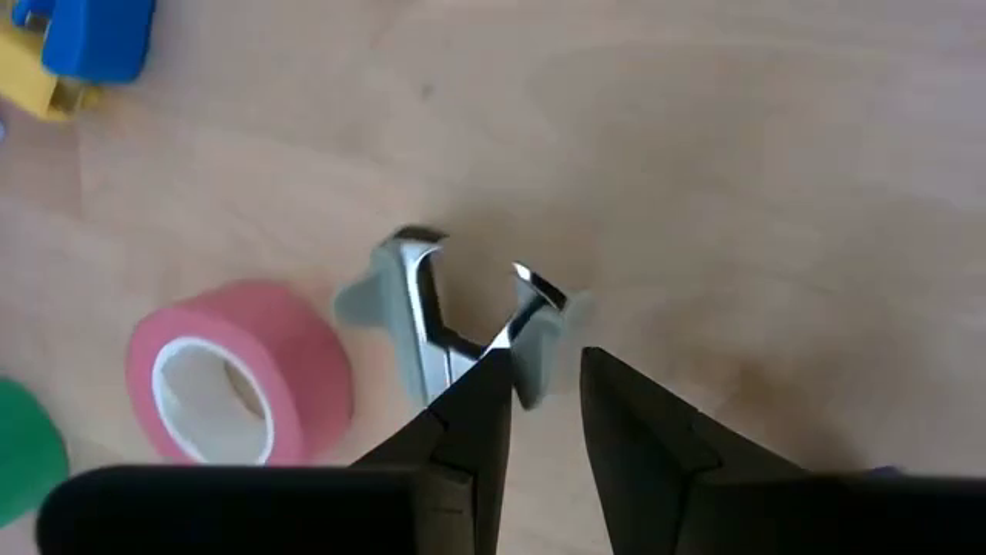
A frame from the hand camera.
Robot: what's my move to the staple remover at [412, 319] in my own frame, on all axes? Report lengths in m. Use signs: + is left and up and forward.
0.033, 0.001, 0.024
